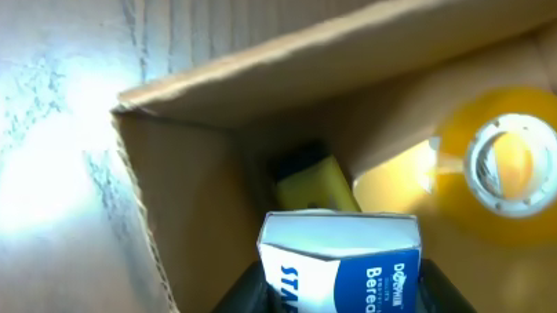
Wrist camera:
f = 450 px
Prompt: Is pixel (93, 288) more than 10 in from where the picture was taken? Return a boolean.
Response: False

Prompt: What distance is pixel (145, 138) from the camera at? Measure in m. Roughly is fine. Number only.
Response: 0.09

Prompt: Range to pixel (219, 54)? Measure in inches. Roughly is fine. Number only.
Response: 7

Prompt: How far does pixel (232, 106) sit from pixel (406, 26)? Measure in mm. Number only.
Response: 51

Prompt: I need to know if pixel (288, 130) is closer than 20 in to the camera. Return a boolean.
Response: True

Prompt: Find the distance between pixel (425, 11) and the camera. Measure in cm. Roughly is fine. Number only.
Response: 8

